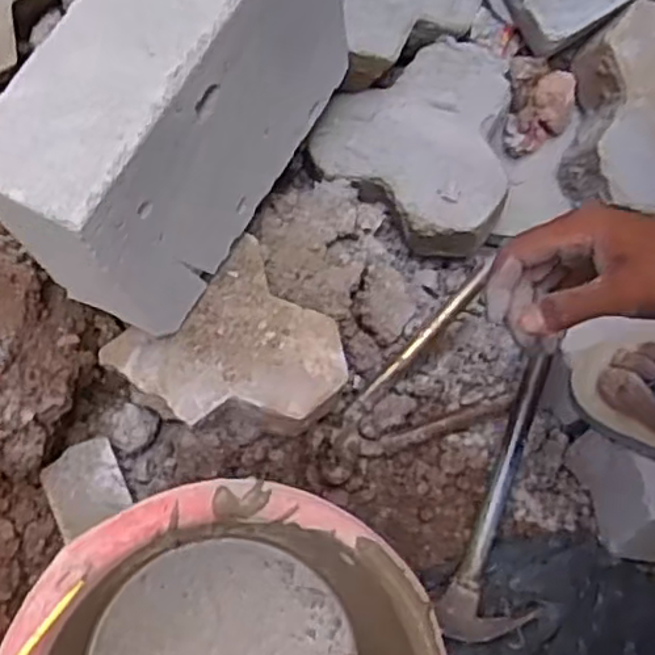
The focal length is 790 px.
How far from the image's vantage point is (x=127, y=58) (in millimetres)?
483

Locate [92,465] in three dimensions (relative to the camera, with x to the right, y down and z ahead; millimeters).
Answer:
(-197, 115, 642)

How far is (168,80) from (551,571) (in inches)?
19.85

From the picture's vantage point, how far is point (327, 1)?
61.3cm

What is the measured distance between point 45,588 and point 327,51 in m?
0.460

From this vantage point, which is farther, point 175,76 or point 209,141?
point 209,141

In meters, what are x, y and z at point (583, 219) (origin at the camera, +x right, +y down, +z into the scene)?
(0.148, -0.062, 0.484)

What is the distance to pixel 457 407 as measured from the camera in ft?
2.363

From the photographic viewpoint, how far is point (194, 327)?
639 millimetres

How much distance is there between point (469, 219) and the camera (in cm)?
73.9

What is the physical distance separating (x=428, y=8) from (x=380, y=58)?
89mm

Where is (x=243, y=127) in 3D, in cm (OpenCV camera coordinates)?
(-6.4, -14.8, 59.4)

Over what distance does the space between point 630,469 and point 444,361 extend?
0.577 ft

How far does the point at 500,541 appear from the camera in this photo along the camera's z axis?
2.300 feet

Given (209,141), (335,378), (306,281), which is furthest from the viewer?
(306,281)

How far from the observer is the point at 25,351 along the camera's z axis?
1.990ft

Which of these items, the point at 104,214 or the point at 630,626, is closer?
the point at 104,214

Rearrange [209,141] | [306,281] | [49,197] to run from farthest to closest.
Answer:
[306,281] > [209,141] > [49,197]

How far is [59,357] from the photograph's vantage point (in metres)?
0.631

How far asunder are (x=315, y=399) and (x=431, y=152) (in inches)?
10.80

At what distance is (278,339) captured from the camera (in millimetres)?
648

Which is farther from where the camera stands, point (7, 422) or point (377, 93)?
point (377, 93)

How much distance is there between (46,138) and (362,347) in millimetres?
336
